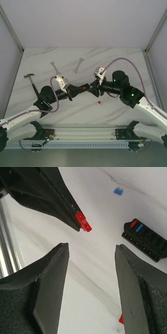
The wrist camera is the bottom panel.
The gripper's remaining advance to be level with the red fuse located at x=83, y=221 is 2.7 cm.
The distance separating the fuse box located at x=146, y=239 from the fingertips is 25.7 cm.
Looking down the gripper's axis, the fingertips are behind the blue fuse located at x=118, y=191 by 27.6 cm.
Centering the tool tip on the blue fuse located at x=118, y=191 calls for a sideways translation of 6.2 cm right.
